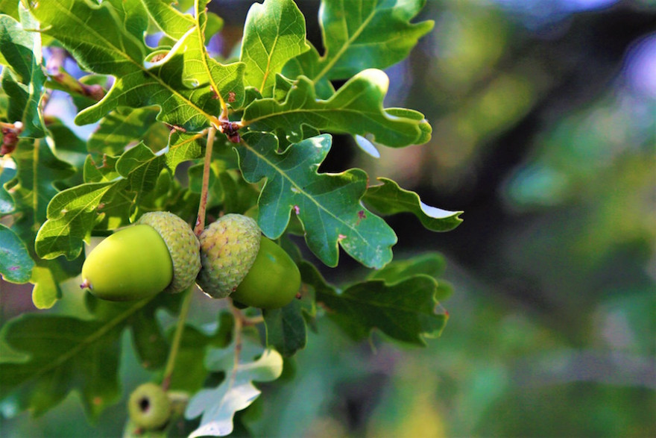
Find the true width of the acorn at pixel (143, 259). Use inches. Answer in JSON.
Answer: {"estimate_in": 0.6}
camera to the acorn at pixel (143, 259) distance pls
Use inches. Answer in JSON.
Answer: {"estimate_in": 7.4}
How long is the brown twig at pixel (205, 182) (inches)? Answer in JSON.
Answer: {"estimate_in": 1.0}
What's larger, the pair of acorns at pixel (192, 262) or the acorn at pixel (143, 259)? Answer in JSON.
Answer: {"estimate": "pair of acorns"}
